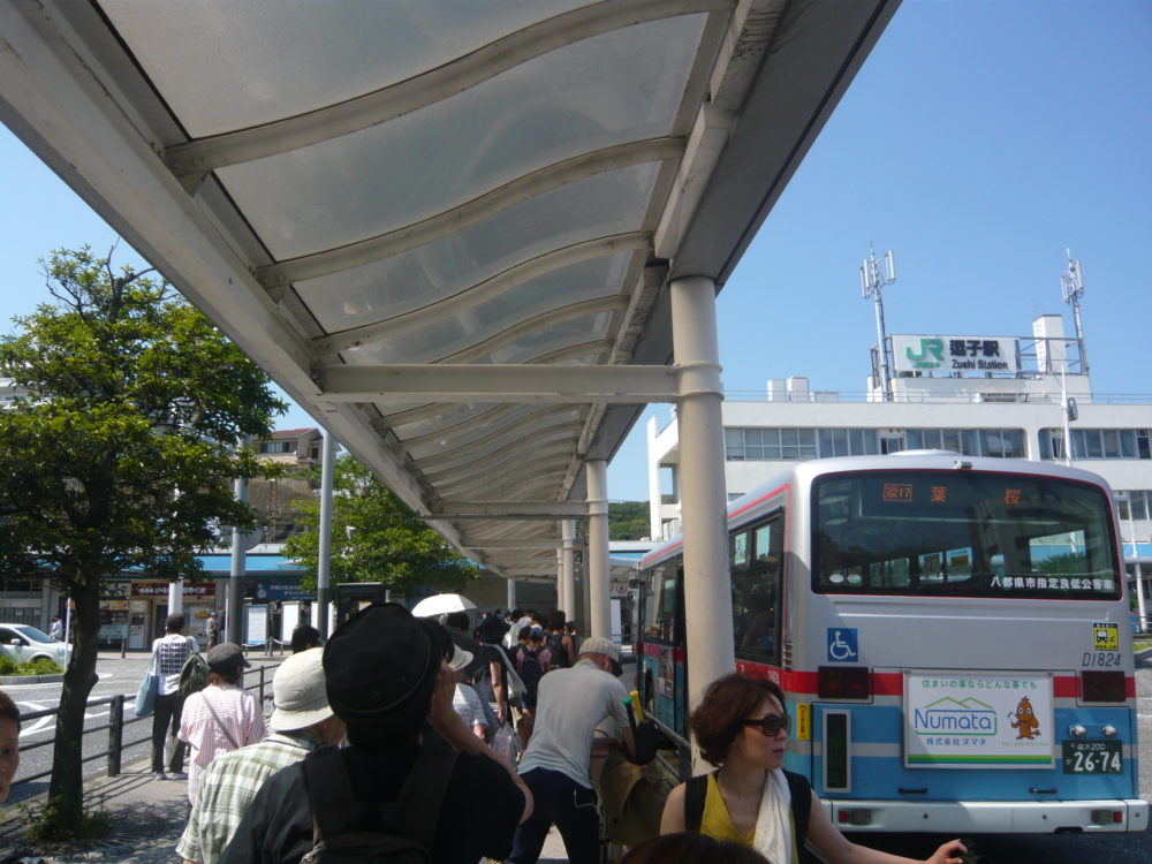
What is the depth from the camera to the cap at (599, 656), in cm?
438.9
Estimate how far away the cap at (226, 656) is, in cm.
473.8
